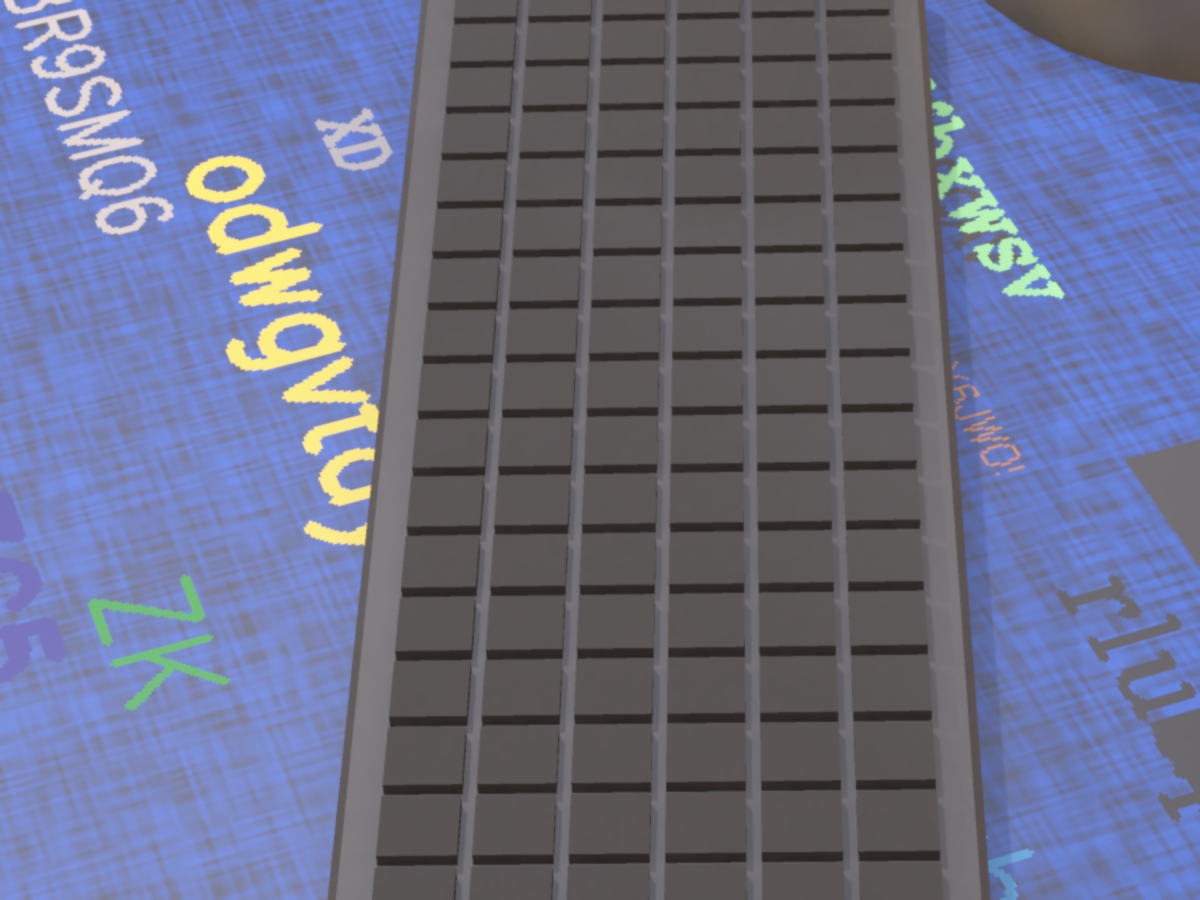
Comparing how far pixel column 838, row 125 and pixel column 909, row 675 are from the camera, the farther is pixel column 838, row 125.
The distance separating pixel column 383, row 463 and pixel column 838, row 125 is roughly 15.7 cm.
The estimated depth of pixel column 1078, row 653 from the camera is 77.6 cm.
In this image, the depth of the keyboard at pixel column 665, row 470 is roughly 80.3 cm.
